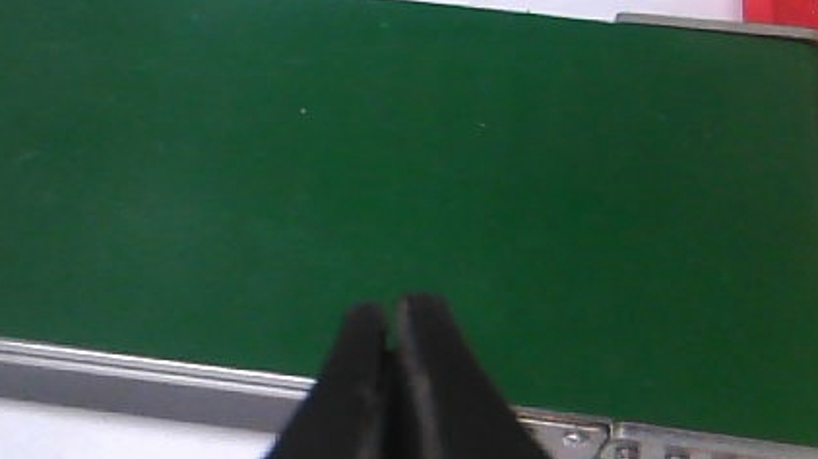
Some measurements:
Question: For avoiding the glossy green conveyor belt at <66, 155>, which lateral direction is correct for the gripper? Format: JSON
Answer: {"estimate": "right"}

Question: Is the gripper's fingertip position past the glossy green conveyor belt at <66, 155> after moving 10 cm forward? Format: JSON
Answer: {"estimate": false}

